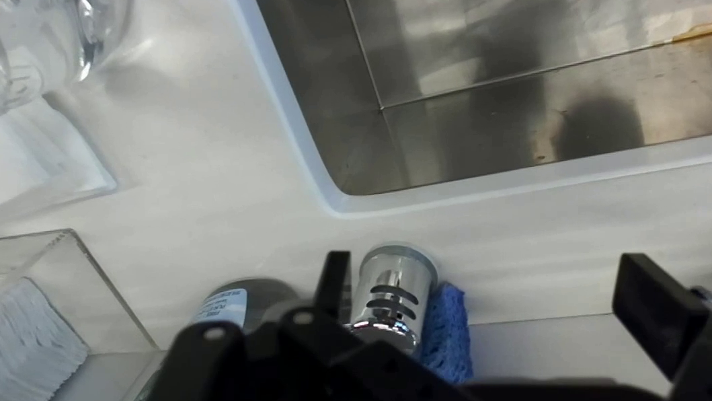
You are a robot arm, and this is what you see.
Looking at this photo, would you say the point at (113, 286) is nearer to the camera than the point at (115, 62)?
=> no
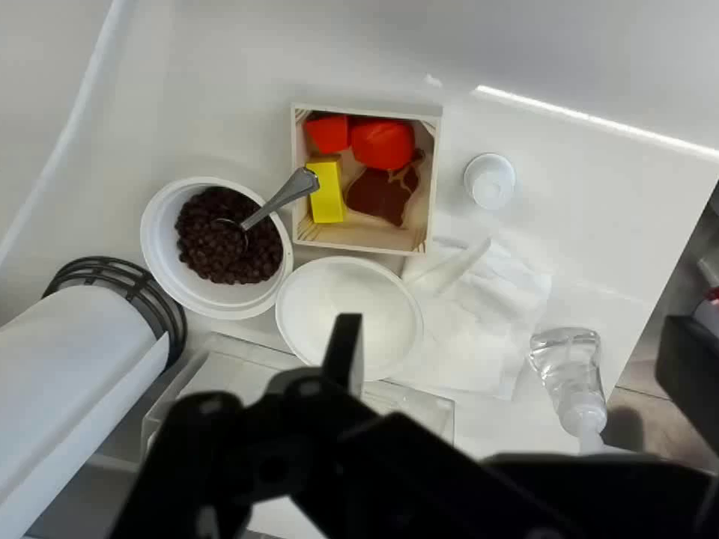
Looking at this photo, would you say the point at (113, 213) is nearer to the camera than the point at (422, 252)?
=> no
